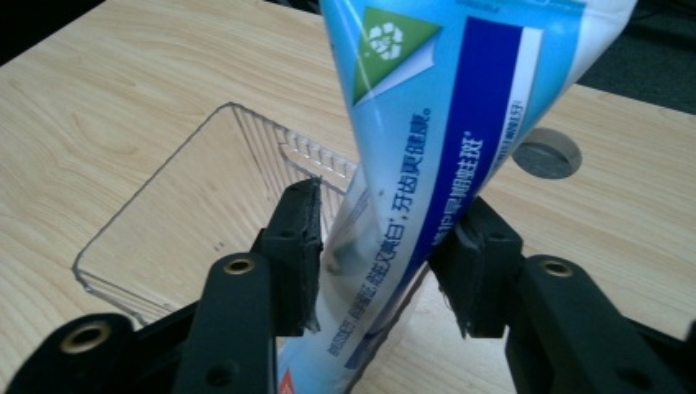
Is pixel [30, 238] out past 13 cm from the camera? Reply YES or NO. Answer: YES.
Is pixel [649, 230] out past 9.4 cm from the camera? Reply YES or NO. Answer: YES.
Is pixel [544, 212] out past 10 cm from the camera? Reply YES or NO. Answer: YES.
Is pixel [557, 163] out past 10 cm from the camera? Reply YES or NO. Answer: YES.
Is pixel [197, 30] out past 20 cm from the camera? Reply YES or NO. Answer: YES.
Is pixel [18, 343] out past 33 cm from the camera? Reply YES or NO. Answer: NO.
